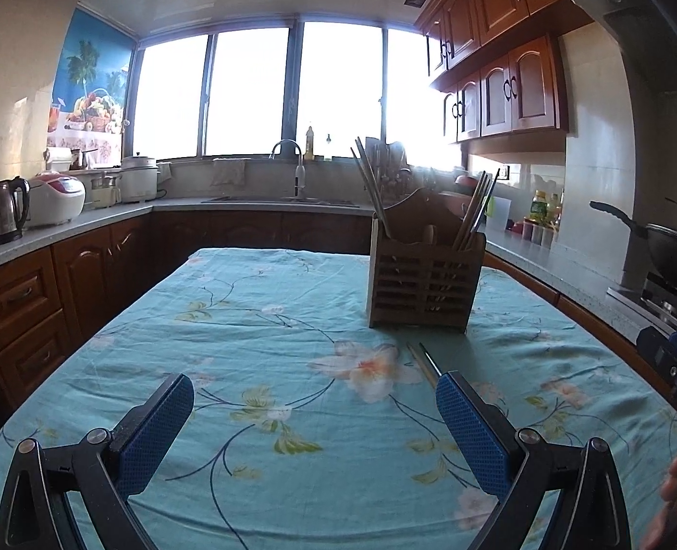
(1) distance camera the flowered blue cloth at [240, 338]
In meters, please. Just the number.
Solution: 0.32
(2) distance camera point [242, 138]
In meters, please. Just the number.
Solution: 1.89
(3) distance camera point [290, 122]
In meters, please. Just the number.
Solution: 1.87
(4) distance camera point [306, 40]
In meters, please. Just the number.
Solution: 1.69
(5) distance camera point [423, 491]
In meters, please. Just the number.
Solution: 0.15
